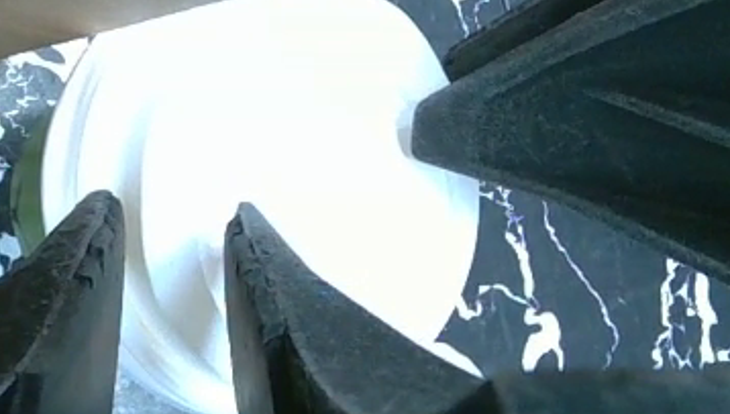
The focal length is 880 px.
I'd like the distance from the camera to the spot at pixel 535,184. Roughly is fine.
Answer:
0.17 meters
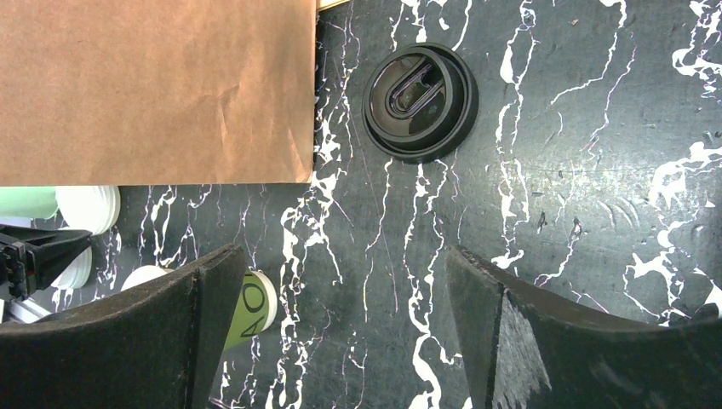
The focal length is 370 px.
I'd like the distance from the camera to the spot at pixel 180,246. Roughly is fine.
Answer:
0.43 meters
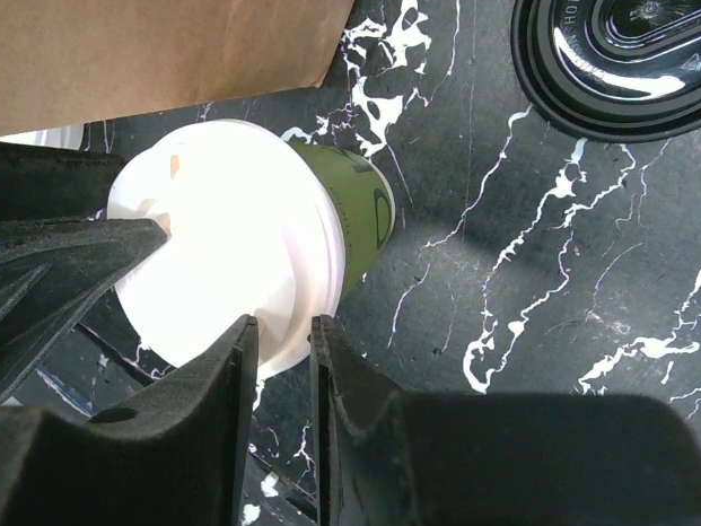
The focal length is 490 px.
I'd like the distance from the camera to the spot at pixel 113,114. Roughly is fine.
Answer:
0.13 meters
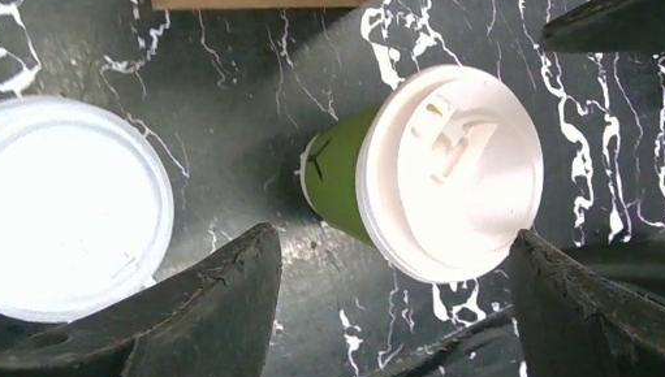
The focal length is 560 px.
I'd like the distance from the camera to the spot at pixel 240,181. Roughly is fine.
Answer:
0.31 meters
